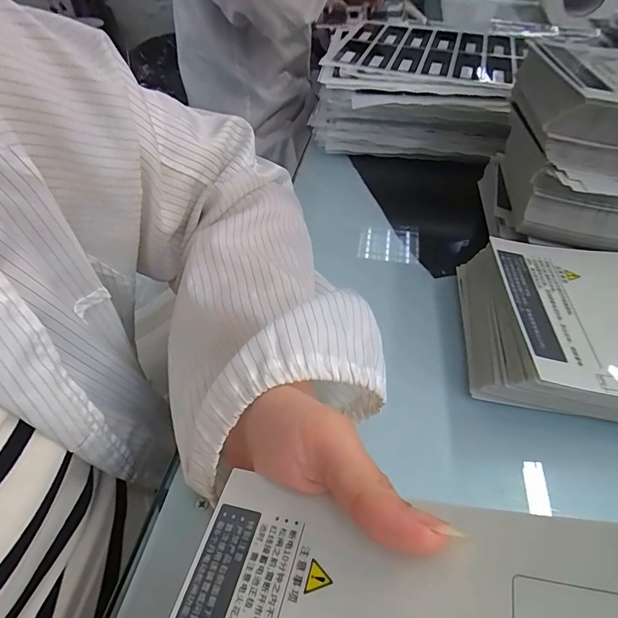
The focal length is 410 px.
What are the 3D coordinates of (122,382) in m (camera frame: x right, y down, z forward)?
(-0.135, 0.054, 0.297)

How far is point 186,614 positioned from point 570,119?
344mm

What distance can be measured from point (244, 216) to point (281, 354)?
12.3cm

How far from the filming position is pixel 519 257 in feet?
0.960

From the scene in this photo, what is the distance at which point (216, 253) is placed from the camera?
0.263m

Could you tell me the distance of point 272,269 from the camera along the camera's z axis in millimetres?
263

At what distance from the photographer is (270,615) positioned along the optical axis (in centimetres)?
14.3

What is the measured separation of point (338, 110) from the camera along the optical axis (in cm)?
45.7

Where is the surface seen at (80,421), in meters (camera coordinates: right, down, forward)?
(-0.132, 0.065, 0.236)

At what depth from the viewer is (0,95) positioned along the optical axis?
0.607 ft

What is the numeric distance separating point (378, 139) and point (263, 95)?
49.5cm

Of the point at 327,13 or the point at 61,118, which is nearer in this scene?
the point at 61,118

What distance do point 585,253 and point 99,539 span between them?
1.313ft

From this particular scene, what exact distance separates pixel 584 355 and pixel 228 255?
22.2 centimetres

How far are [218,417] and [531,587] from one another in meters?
0.134

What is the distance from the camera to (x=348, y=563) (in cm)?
14.4

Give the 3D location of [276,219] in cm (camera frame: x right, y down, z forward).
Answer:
(-2.4, -6.7, 30.3)

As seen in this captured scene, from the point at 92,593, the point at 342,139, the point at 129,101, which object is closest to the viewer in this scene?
the point at 129,101

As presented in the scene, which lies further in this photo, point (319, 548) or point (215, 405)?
point (215, 405)

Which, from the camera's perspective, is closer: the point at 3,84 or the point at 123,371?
the point at 3,84

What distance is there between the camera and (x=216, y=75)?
80.9 cm

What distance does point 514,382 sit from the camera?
233 mm

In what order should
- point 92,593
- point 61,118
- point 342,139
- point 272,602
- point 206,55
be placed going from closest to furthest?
point 272,602 → point 61,118 → point 92,593 → point 342,139 → point 206,55
